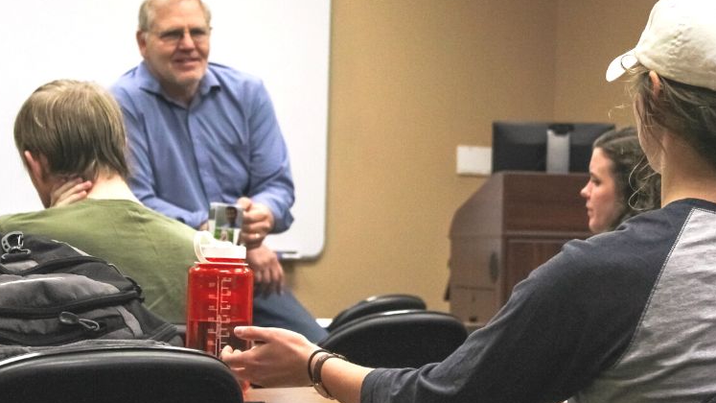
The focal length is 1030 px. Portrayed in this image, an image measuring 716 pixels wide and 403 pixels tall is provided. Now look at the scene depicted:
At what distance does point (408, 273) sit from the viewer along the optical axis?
6070 millimetres

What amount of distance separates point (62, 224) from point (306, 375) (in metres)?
0.82

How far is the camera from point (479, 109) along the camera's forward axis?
632 centimetres

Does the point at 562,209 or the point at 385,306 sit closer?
the point at 385,306

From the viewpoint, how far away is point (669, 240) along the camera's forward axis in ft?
3.88

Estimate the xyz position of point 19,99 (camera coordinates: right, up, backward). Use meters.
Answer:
(-1.66, 0.50, -5.10)

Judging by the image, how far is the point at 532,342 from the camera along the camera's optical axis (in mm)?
1149

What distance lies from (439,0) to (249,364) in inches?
196

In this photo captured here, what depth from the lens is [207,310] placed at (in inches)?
59.9

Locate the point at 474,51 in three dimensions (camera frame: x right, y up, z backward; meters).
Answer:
(0.72, 0.92, -6.30)

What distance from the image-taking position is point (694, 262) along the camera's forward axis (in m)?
1.18

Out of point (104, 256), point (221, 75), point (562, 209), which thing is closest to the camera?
point (104, 256)

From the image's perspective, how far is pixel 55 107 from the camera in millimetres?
2105

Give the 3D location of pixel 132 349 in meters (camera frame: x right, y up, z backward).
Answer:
(-0.25, -0.17, -1.16)

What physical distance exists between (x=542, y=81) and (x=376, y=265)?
1672mm

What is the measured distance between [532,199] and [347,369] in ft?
10.6

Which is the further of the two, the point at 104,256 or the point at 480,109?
the point at 480,109

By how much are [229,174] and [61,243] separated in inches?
79.7

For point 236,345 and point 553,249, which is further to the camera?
point 553,249

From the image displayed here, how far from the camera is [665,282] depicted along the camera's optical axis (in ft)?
3.82

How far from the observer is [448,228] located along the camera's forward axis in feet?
20.3

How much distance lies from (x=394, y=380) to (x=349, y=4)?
480cm

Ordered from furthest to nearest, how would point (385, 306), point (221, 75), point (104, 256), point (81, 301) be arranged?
point (221, 75), point (385, 306), point (104, 256), point (81, 301)
